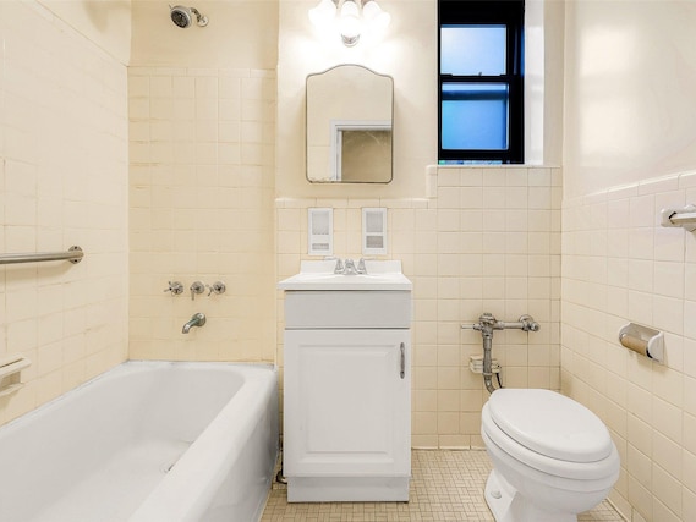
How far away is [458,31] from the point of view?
1943mm

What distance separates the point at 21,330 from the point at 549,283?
207 cm

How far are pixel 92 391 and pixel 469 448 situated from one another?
5.33 ft

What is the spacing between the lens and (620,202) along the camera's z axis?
126 cm

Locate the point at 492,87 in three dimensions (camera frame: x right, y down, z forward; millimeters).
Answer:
(769, -922, 1925)

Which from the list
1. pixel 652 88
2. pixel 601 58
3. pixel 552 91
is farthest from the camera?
pixel 552 91

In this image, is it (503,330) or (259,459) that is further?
(503,330)

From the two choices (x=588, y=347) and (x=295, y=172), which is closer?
(x=588, y=347)

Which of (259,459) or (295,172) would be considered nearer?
(259,459)

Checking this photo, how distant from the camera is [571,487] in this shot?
35.8 inches

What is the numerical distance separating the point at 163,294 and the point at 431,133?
59.1 inches

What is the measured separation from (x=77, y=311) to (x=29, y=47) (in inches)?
37.3

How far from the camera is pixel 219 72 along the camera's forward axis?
1.78m

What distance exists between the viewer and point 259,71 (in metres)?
1.79

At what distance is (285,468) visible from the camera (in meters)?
1.33

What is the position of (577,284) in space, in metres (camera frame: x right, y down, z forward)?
(1.00, 0.10, 1.55)

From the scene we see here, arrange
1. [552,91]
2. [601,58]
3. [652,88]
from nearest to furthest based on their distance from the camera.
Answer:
[652,88] < [601,58] < [552,91]

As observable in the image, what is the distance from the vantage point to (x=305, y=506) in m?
1.38

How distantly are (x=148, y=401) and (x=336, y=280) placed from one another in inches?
41.4

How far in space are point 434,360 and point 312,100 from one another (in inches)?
52.5

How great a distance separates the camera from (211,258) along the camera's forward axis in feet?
5.97

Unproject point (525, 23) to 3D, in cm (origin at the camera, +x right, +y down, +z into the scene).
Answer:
(91, -121, 184)

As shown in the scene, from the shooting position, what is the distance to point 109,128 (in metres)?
1.68
